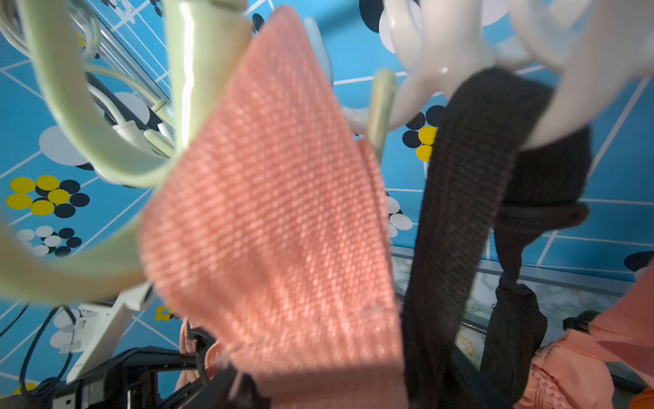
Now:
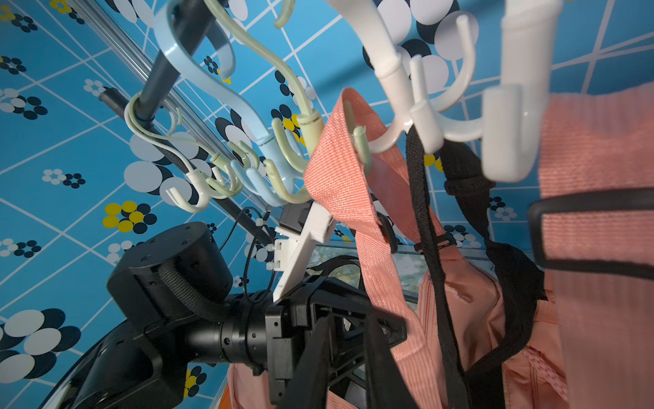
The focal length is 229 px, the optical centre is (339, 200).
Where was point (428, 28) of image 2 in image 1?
out of view
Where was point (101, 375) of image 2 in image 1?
moved
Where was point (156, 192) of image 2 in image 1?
[88, 164]
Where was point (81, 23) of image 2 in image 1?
out of view
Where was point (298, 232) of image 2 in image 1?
moved
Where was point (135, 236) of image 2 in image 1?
[55, 217]
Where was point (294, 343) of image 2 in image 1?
out of view
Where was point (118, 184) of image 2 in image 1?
[28, 150]
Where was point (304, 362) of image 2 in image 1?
on the gripper
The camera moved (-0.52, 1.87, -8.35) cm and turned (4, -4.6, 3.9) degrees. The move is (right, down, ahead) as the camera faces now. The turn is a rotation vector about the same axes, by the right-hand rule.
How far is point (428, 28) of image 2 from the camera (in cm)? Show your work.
Match in image 1: out of view, so can't triangulate
Estimated depth ≈ 31.7 cm
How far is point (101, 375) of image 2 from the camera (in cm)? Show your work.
Match in image 1: it moved, so can't triangulate
Estimated depth ≈ 17.8 cm
